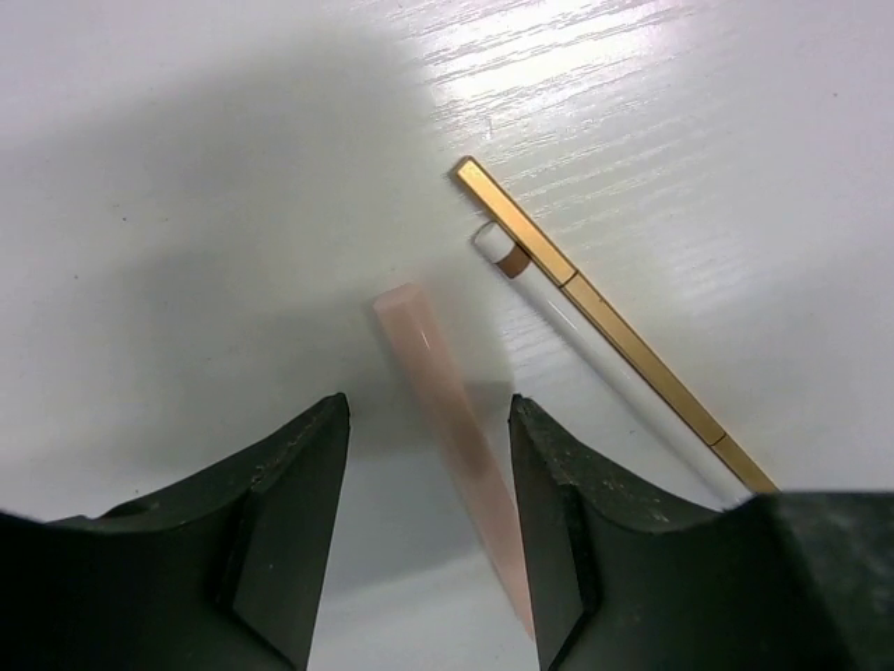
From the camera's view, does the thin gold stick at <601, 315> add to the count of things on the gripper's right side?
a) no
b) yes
b)
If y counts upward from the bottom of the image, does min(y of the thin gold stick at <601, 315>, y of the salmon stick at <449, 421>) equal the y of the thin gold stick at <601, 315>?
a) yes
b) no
b)
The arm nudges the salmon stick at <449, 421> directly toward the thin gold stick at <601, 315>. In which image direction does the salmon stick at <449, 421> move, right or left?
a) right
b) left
a)
